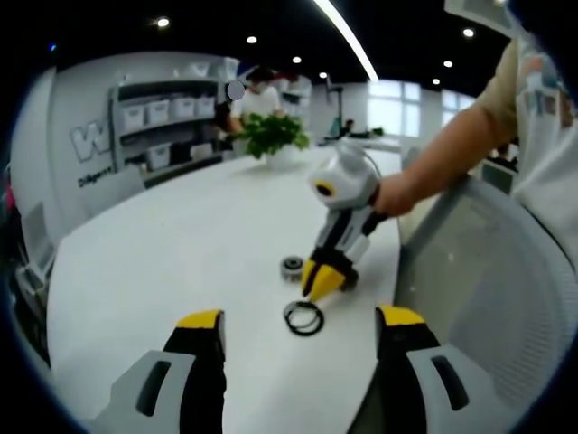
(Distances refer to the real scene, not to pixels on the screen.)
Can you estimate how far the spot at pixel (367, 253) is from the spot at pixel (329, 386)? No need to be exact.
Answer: 244 mm
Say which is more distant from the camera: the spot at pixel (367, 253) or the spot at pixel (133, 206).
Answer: the spot at pixel (133, 206)
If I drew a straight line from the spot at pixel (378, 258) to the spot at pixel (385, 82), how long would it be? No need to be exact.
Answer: 5284 mm
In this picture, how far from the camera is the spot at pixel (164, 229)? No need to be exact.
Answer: 446 mm
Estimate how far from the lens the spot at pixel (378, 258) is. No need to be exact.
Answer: 322 mm
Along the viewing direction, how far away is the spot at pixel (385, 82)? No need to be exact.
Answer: 3551 mm
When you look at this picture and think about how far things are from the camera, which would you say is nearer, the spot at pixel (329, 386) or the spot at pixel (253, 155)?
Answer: the spot at pixel (329, 386)
